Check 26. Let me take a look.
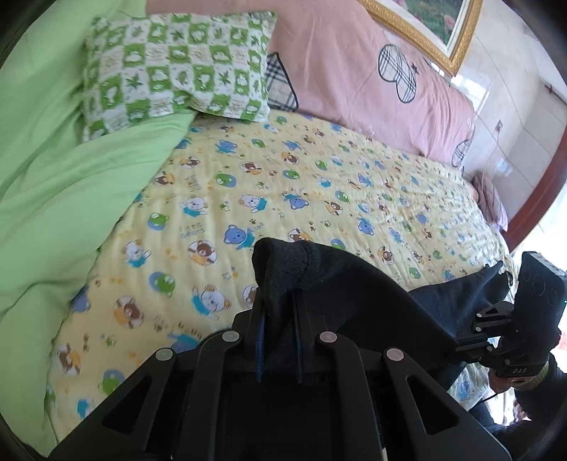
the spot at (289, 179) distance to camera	33.5 cm
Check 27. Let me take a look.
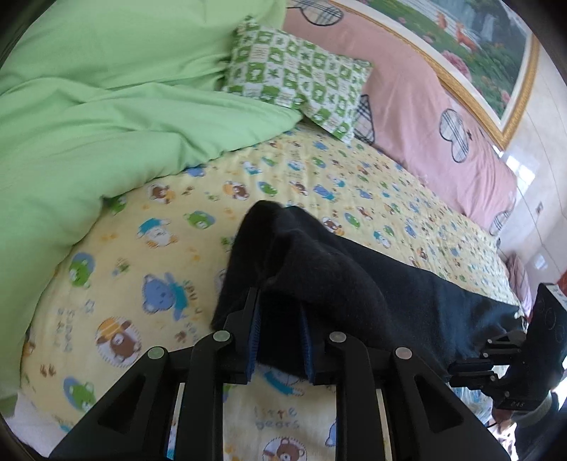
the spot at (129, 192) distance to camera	17.3 cm
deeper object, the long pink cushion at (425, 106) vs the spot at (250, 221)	the long pink cushion at (425, 106)
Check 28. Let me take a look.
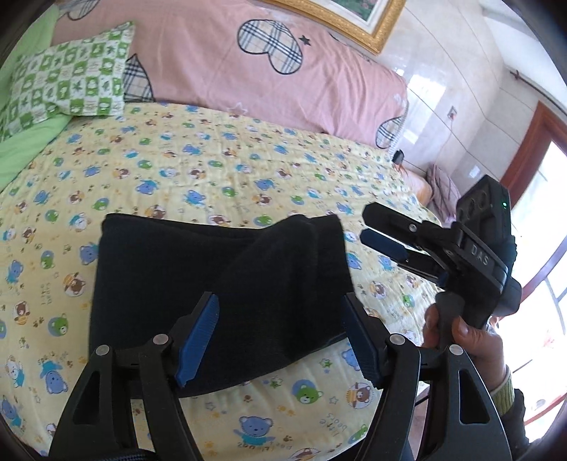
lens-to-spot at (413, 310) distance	27.3 cm
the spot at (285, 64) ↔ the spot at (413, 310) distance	65.3 cm
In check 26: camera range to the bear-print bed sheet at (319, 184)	35.2 cm
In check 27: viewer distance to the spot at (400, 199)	46.4 cm
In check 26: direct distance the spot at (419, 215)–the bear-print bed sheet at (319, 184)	26.4 cm
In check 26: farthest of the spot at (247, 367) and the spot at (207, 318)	the spot at (207, 318)
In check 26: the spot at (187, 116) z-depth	30.7 cm
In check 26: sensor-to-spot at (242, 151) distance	34.0 cm
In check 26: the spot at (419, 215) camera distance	42.2 cm
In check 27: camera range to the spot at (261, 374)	12.5 cm
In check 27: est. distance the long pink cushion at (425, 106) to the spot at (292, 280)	69.2 cm
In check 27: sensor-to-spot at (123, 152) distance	14.6 cm
